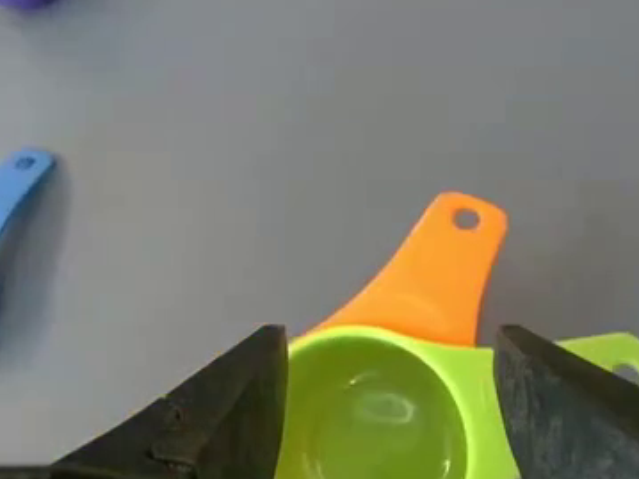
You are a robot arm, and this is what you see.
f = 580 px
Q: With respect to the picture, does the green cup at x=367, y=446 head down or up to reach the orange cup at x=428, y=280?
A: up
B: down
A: A
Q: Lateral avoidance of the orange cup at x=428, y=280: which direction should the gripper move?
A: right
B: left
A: B
